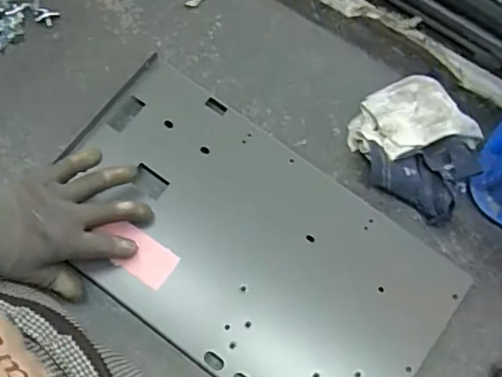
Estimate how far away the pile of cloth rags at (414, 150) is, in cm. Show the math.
Opposite edges: (360, 103), (471, 177)
Actual span ~ 14.2 cm
Span in the image = sqrt((471 - 360)**2 + (177 - 103)**2) = 133 px
Focal length ~ 520 px
Depth = focal length * actual span / span in the image = 520 * 14.2 / 133 = 55.5 cm
